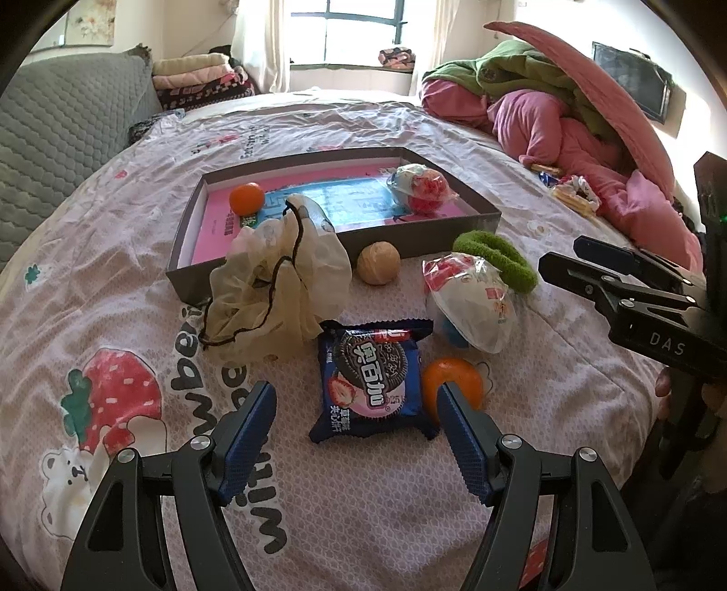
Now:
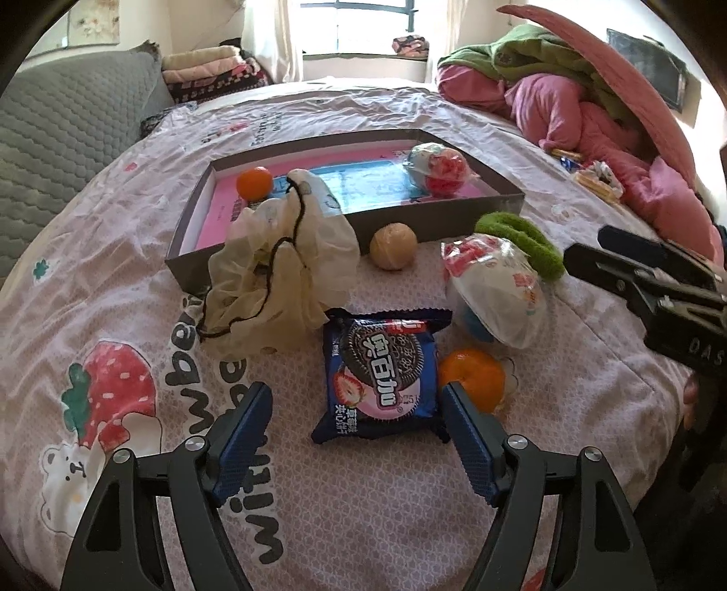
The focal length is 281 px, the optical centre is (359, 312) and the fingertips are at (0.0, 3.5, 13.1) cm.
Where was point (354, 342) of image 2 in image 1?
[345, 350]
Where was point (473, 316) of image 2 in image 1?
[450, 325]
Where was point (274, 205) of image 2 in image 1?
[272, 225]
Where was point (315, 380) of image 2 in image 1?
[310, 384]
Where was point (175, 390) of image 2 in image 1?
[180, 394]
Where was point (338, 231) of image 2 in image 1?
[332, 251]
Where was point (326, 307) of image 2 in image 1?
[320, 319]
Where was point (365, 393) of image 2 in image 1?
[356, 395]
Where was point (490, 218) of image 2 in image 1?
[468, 237]
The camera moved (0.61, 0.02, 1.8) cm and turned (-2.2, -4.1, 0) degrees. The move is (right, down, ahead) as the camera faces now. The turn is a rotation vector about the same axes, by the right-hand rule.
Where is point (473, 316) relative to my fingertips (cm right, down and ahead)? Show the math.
In image 1: (450, 325)
Lens distortion: small
Corrected for the turn = (450, 325) rotated by (2.2, 4.1, 0) degrees = (473, 314)
Parallax in y = 314 - 316 = -2 px, too small to triangulate
Estimated depth ≈ 13.1 cm
Right of the camera ≈ 5.6 cm
Down from the camera ≈ 0.2 cm
From the fingertips = (right, down, depth) - fingertips = (5.6, 0.2, 13.1) - (0.0, 3.5, 13.1) = (5.6, -3.3, 0.0) cm
Is that point where the fingertips would close? no
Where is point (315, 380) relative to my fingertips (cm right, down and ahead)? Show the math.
In image 1: (310, 384)
Lens distortion: small
Corrected for the turn = (310, 384) rotated by (2.2, 4.1, 0) degrees = (331, 372)
Parallax in x = 331 - 315 = 16 px
Pixels from centre = 331 - 359 = -28 px
Depth = (focal length · move right - pixels from centre · move ahead) / parallax = (281 · 0.61 - (-28) · 1.8) / 16 = (171.41 - (-50.4)) / 16 = 221.81 / 16 = 13.9 cm
Right of the camera ≈ -2.2 cm
Down from the camera ≈ 3.5 cm
From the fingertips = (right, down, depth) - fingertips = (-2.2, 3.5, 13.9) - (0.0, 3.5, 13.1) = (-2.2, 0.0, 0.8) cm
Is that point where the fingertips would close? maybe
